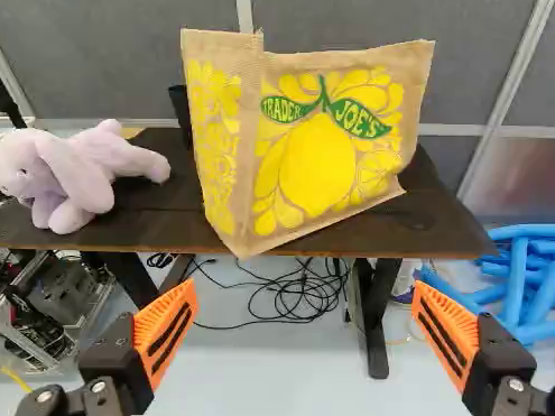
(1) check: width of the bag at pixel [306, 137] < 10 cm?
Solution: No.
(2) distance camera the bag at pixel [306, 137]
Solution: 49.3 cm.
